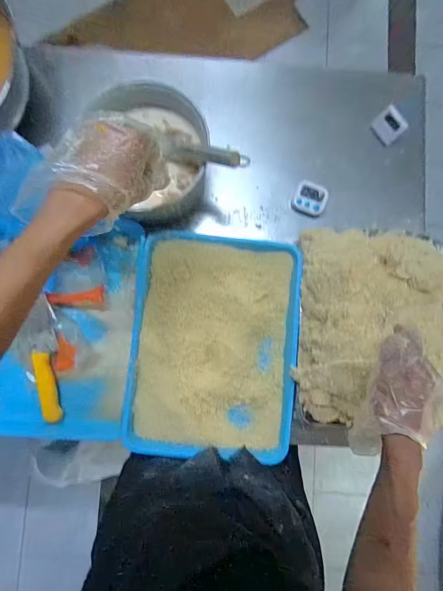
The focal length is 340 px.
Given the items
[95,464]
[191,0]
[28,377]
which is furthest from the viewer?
[191,0]

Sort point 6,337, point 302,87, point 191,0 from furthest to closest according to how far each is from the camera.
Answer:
point 191,0
point 302,87
point 6,337

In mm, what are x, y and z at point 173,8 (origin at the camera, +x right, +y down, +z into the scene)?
(-248, -1496, 1765)

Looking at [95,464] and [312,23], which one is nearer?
[95,464]

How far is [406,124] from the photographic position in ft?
2.27

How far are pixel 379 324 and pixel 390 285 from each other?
7.1 cm

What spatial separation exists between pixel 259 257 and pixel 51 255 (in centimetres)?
41.6

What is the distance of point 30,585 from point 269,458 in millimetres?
1448

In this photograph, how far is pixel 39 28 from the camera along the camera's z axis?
1.74 m

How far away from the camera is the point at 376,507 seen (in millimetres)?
395

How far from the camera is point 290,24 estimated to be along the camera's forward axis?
1.75m

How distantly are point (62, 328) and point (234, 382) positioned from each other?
34.4cm

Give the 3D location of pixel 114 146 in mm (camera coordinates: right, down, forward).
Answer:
(-109, -152, 345)

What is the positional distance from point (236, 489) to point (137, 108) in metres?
0.67

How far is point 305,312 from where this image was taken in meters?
0.63

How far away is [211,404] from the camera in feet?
2.09

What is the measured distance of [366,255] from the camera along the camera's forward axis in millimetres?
597

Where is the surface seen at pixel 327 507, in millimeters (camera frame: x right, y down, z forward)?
(434, 868, 1389)

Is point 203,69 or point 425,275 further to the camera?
point 203,69

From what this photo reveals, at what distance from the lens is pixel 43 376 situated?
63.5 cm

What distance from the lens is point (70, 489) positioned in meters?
1.55

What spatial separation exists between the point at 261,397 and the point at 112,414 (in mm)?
297

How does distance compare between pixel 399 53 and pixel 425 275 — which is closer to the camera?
pixel 425 275
